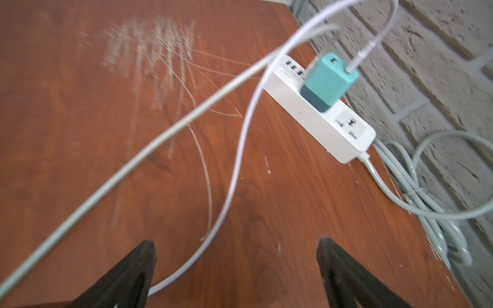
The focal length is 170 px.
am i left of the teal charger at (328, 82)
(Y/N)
Y
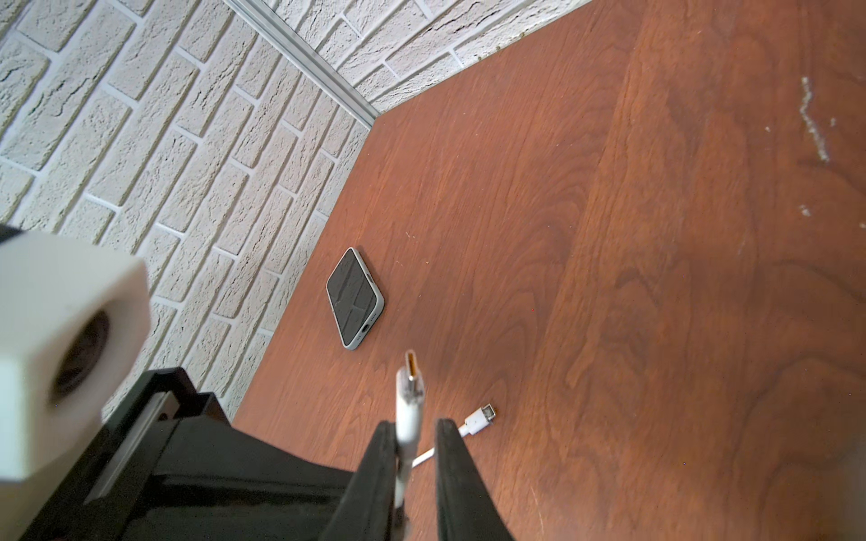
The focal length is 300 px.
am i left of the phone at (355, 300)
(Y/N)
N
